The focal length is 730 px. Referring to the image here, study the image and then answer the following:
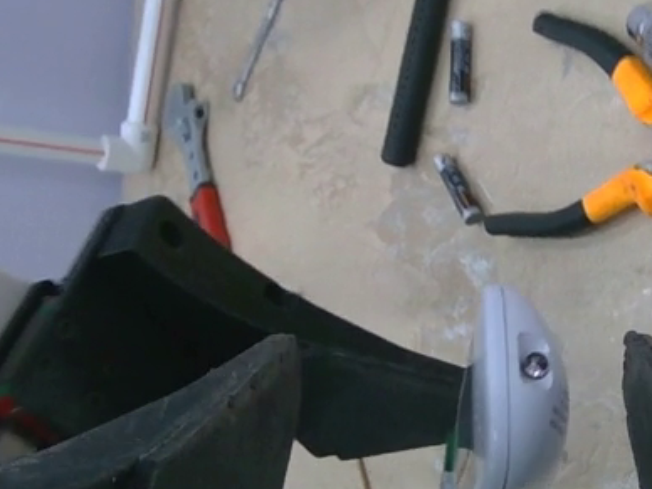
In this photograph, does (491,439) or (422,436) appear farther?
(422,436)

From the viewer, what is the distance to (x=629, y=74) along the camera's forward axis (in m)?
0.268

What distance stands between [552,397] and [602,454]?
0.558 ft

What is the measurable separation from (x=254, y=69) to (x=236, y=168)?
0.079m

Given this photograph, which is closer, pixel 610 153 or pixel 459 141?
pixel 610 153

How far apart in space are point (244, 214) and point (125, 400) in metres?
0.403

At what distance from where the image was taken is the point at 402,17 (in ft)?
1.386

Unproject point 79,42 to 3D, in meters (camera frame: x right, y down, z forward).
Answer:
(-0.266, -0.224, 0.865)

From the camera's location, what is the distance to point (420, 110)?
0.394m

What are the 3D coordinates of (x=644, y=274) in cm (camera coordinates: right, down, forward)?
(12.6, 1.2, 27.2)

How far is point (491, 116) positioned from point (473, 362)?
220mm

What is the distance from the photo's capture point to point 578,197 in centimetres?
30.3

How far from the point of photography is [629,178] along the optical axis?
0.859 feet

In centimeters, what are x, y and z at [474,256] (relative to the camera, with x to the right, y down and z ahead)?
(7.4, 0.6, 35.8)

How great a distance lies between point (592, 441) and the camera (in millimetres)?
290

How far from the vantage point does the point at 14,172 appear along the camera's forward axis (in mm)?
828

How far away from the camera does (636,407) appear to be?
128 millimetres

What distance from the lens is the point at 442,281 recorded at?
0.378 metres

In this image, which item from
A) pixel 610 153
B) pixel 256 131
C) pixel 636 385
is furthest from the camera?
pixel 256 131

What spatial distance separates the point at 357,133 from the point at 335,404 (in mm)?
271

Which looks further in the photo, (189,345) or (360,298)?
(360,298)

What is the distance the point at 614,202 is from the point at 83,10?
0.748 metres

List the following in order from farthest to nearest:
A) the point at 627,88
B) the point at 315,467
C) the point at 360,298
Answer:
the point at 315,467 → the point at 360,298 → the point at 627,88
